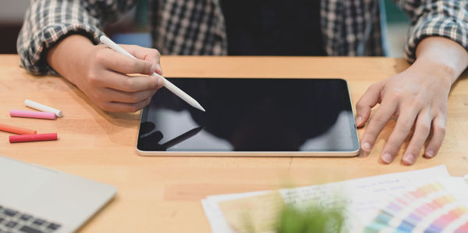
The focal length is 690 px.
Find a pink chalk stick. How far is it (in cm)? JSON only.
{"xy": [33, 114], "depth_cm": 92.2}
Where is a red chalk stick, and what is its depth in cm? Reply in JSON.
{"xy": [33, 138], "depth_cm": 88.2}
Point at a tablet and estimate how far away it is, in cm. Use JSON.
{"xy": [250, 119], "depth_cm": 90.2}
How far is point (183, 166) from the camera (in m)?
0.84
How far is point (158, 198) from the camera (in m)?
0.80
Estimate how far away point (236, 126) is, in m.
0.89
